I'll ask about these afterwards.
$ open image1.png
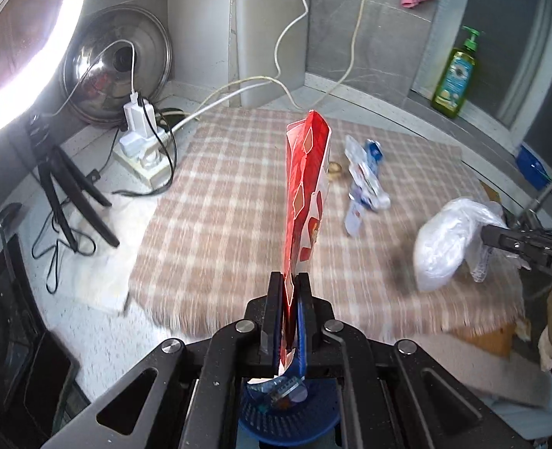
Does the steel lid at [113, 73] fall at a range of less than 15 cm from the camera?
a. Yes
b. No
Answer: b. No
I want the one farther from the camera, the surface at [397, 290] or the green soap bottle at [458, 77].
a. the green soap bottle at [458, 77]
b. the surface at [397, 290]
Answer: a. the green soap bottle at [458, 77]
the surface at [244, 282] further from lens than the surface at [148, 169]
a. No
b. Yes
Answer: a. No
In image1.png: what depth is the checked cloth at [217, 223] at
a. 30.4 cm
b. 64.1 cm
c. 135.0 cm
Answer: a. 30.4 cm
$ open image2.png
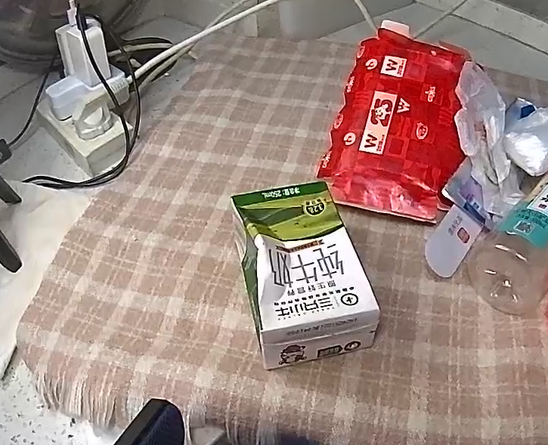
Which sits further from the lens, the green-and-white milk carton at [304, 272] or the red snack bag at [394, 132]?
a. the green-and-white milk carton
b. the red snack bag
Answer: b. the red snack bag
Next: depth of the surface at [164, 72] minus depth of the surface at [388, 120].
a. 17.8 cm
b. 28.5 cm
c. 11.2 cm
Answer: a. 17.8 cm
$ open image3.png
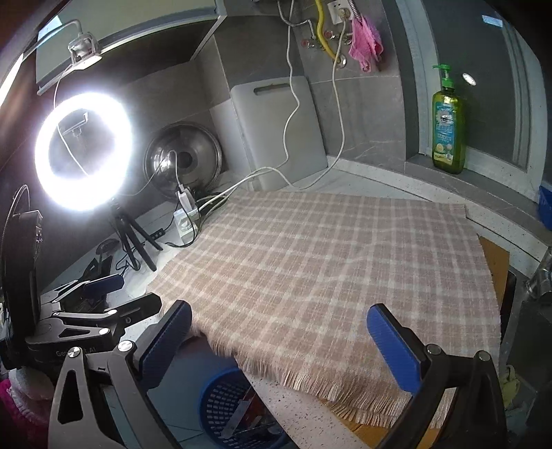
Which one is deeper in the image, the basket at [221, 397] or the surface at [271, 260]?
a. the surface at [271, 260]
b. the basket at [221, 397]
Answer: b. the basket at [221, 397]
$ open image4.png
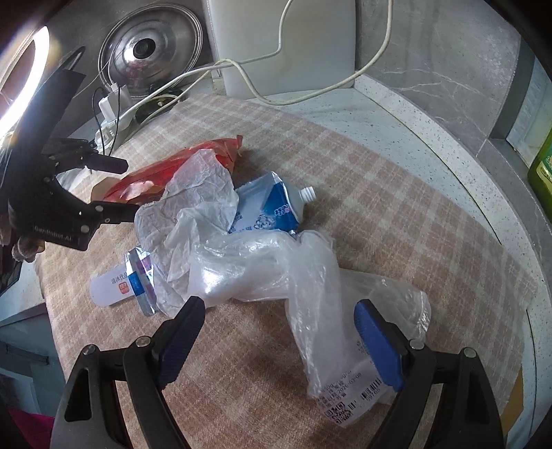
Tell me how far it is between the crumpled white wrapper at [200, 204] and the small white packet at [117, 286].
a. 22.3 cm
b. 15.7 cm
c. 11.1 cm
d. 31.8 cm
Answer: c. 11.1 cm
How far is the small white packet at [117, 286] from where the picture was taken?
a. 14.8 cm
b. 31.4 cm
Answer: a. 14.8 cm
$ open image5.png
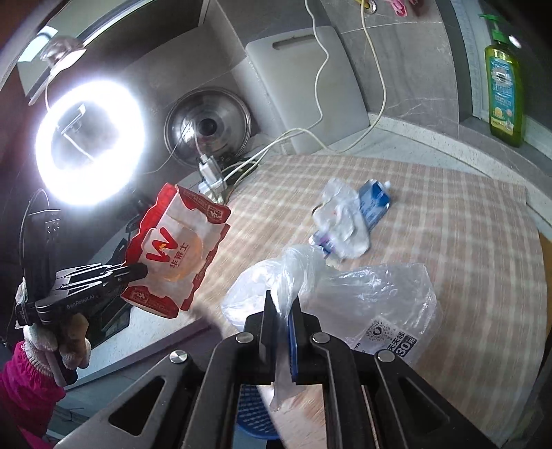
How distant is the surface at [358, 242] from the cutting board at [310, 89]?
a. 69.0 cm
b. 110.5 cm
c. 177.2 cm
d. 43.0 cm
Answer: d. 43.0 cm
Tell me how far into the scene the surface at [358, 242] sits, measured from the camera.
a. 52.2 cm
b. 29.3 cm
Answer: b. 29.3 cm
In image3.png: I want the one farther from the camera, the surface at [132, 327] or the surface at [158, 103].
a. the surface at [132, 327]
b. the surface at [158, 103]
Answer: b. the surface at [158, 103]
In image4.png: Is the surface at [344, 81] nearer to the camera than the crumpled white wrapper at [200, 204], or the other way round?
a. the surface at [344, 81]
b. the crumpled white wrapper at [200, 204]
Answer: b. the crumpled white wrapper at [200, 204]
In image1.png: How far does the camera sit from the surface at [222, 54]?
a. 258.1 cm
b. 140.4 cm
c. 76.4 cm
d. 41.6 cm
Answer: d. 41.6 cm
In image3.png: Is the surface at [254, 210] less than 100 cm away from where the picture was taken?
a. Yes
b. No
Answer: a. Yes
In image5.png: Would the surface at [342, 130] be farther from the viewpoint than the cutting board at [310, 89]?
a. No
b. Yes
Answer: b. Yes
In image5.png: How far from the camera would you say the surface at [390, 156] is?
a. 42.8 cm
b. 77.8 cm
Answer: a. 42.8 cm
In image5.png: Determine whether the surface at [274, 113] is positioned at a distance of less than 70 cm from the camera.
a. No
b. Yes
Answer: b. Yes
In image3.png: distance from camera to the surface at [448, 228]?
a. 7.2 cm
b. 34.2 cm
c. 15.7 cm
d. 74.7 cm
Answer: b. 34.2 cm
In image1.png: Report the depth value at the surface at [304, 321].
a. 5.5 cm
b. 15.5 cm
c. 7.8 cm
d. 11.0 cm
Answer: c. 7.8 cm
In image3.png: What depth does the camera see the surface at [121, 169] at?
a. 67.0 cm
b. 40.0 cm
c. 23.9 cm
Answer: b. 40.0 cm
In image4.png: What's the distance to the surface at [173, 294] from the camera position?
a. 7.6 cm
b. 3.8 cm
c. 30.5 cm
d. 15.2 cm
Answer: d. 15.2 cm
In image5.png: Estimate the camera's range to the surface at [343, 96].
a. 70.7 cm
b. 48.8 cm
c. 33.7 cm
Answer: b. 48.8 cm
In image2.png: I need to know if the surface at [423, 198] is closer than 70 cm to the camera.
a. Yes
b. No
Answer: a. Yes
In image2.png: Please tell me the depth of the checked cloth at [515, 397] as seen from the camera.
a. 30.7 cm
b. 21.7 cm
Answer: b. 21.7 cm
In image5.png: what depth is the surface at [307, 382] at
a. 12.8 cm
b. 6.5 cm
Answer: b. 6.5 cm
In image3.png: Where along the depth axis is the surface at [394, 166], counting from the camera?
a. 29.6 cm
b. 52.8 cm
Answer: b. 52.8 cm
